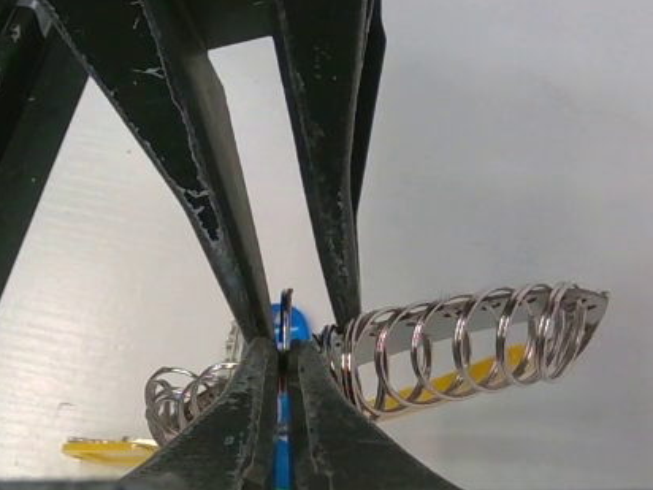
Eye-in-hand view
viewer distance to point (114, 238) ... 0.29 metres
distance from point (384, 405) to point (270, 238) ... 0.15 metres
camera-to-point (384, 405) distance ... 0.15 metres
